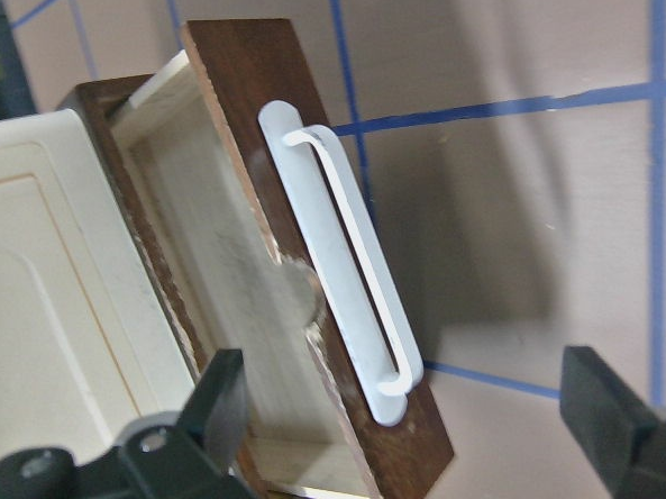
What is the depth value of the white handle seen at (385, 386)? Roughly is fine. Don't use digits.
=> Thirty centimetres
Find: distance between gripper tips and the drawer seen at (179, 139). Roughly is fine. Don't use digits.
=> Twenty-eight centimetres
